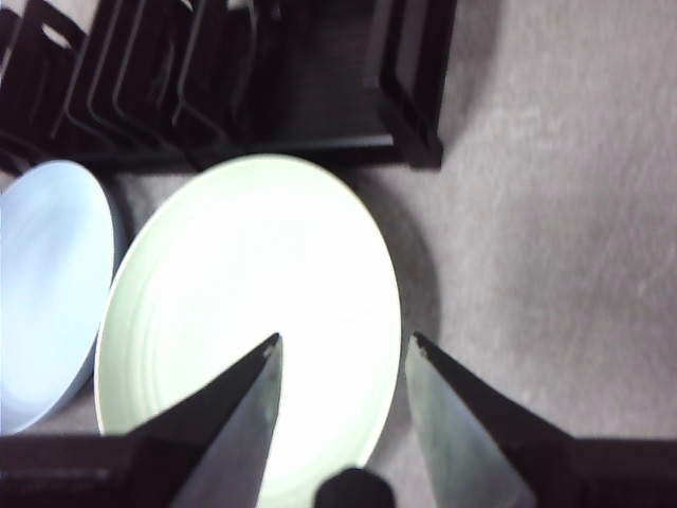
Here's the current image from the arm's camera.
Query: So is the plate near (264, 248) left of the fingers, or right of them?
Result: left
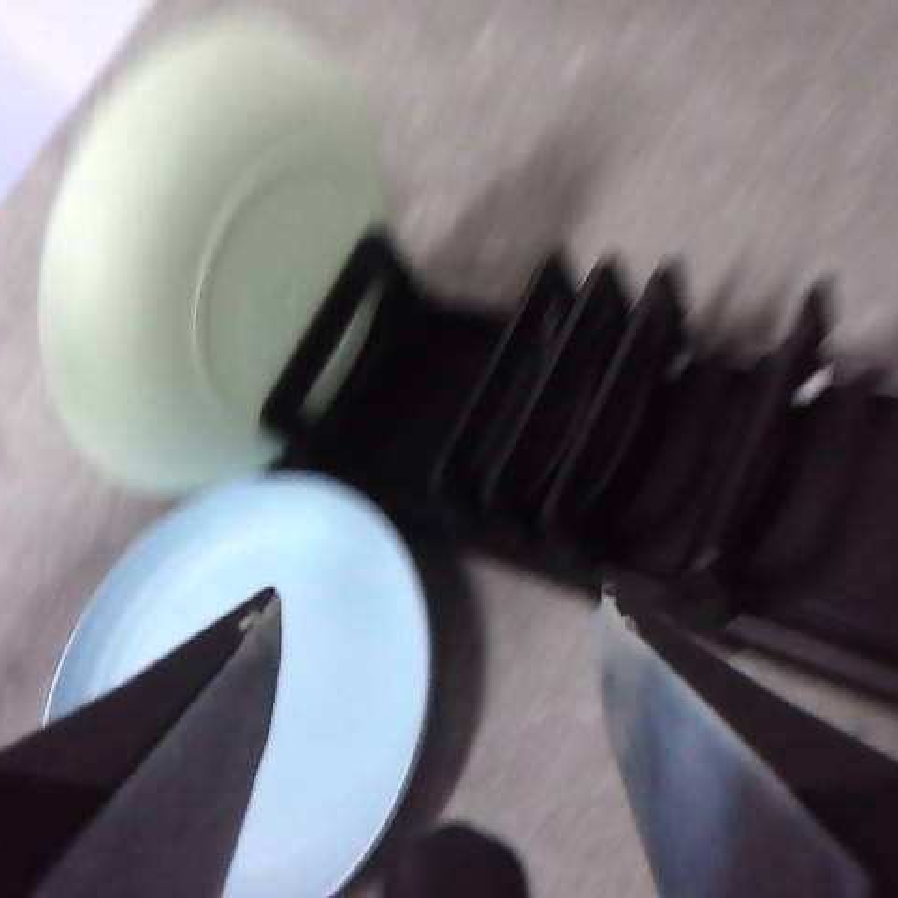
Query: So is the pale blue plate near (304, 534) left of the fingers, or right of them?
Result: left
